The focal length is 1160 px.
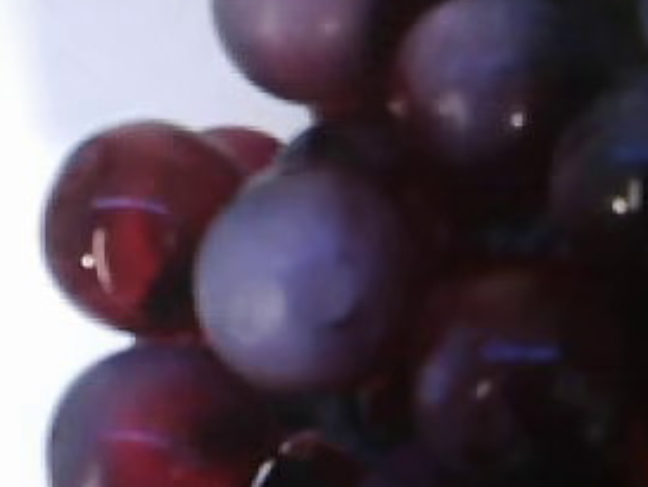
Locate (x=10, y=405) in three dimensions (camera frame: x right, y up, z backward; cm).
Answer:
(-4.4, -2.3, -17.1)

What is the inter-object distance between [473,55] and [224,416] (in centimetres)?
3.8

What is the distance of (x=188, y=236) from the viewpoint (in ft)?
0.355

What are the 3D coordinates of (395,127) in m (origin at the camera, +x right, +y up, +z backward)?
(0.006, 0.011, -0.105)

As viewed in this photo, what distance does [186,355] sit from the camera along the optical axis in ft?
0.348

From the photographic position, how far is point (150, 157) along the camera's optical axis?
110 mm

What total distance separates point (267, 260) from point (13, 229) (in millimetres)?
75

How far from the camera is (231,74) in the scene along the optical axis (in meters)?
0.143

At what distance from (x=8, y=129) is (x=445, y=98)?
2.98 inches

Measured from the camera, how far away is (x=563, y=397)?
0.089 m

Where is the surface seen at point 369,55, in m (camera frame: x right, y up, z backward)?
(0.004, 0.017, -0.109)

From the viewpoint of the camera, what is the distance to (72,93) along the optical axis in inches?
5.94

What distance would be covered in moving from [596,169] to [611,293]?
1.0 cm

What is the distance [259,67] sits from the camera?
4.40 inches

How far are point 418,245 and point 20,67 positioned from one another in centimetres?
7.5

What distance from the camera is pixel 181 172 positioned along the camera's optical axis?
0.110 meters

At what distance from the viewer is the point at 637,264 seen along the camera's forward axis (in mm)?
92

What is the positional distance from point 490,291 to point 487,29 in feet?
0.076
